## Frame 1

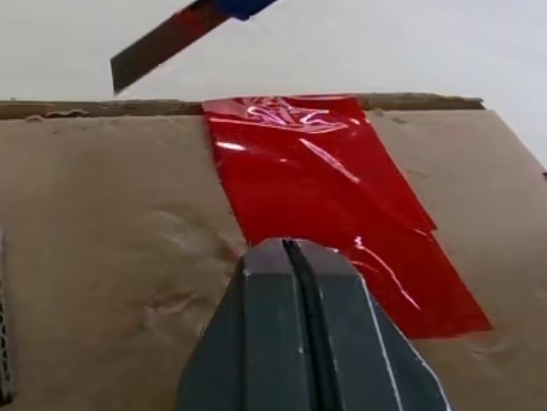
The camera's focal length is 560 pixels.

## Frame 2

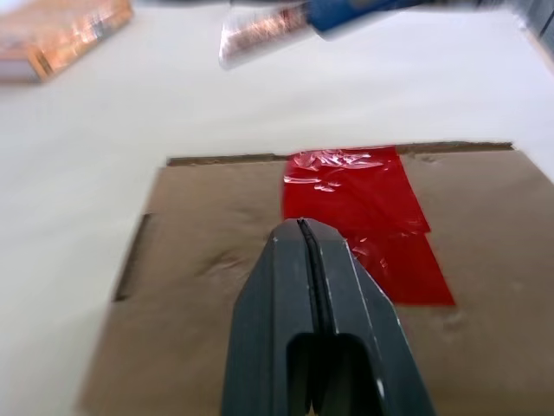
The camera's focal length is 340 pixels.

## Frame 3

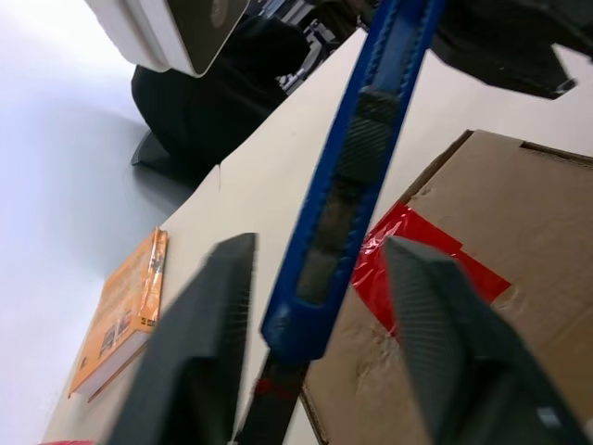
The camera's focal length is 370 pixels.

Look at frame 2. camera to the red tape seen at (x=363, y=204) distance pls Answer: 4.8 in.
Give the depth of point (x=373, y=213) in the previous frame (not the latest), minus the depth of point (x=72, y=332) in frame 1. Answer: 1.0 in.
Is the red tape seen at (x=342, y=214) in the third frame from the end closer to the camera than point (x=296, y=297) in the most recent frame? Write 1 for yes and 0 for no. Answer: 0
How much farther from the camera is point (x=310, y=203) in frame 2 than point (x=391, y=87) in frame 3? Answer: 1.2 in.
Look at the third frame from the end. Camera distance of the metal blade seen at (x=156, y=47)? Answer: 5.0 in.
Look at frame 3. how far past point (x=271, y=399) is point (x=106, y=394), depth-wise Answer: 15.7 in.
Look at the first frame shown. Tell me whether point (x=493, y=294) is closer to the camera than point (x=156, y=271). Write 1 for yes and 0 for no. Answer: 0
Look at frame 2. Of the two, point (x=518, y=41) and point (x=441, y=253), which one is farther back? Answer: Point (x=518, y=41).
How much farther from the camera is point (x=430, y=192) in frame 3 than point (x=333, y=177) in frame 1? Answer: 1.7 in.
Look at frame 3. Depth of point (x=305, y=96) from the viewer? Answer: 24.7 in.
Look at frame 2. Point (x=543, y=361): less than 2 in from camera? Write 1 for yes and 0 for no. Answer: 0
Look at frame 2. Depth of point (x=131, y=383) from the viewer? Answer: 3.2 in.
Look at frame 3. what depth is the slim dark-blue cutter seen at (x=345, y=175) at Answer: 3.5 in.
